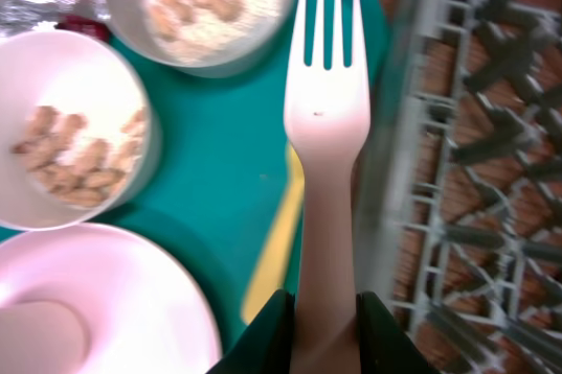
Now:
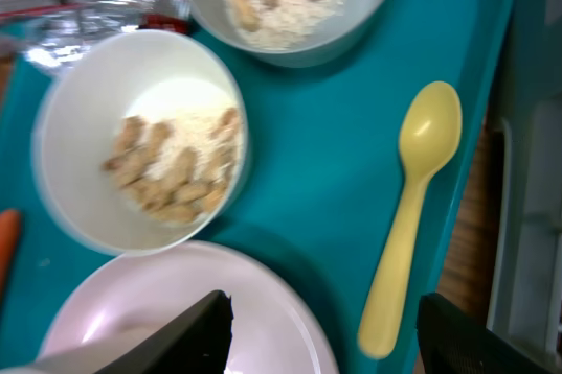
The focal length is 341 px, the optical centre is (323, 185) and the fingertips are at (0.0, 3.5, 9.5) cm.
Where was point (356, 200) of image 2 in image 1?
[249, 193]
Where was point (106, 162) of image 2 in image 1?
[15, 145]
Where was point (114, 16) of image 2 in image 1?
[33, 9]
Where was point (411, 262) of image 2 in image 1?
[291, 247]
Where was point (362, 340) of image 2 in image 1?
[244, 312]
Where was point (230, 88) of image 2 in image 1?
[138, 90]
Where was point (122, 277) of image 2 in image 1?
[25, 253]
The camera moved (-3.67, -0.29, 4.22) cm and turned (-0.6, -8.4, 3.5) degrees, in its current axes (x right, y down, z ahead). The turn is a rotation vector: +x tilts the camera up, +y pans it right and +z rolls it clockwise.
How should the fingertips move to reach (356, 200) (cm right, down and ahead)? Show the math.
Same point in image 1: (249, 193)
Lens distortion: small
With the camera's turn undone = (249, 193) rotated by (0.6, 8.4, -3.5) degrees = (301, 192)
Parallax in x = 301 − 356 = -55 px
Pixels from centre = 301 − 323 = -22 px
Depth = (focal length × move right − pixels from centre × move ahead) ÷ parallax = (341 × (-3.67) − (-22) × 4.22) ÷ (-55) = (-1251.47 − (-92.84)) ÷ (-55) = -1158.63 ÷ (-55) = 21.1 cm
Right of the camera = (x − centre x) × depth ÷ focal length = (356 − 323) × 21.1 ÷ 341 = 2.0 cm
Down from the camera = (y − centre y) × depth ÷ focal length = (200 − 185) × 21.1 ÷ 341 = 0.9 cm
From the fingertips = (right, down, depth) − fingertips = (2.0, 0.9, 21.1) − (0.0, 3.5, 9.5) = (2.0, -2.6, 11.6) cm
Would the fingertips close on that exact spot? no
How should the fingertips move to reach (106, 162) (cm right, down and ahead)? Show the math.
Same point in image 1: (15, 145)
Lens distortion: small, but the shift is too small to rely on once the turn is undone
Depth by eye ≈ 21.4 cm
Right of the camera ≈ -13.8 cm
Down from the camera ≈ -1.5 cm
From the fingertips = (right, down, depth) − fingertips = (-13.8, -1.5, 21.4) − (0.0, 3.5, 9.5) = (-13.8, -5.0, 11.9) cm
Would the fingertips close on that exact spot? no
